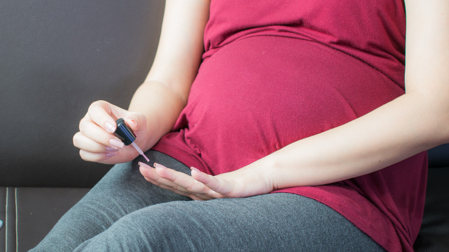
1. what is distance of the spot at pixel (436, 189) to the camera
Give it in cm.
Its depth is about 84.9 cm.
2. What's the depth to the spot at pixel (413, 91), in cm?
Roughly 58.6 cm.
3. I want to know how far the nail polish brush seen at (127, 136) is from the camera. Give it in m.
Around 0.577 m.
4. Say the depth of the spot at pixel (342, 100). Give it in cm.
Estimated at 62.1 cm.
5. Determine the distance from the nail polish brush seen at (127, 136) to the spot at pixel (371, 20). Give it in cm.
That's roughly 36.4 cm.
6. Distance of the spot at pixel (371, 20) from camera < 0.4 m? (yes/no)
No
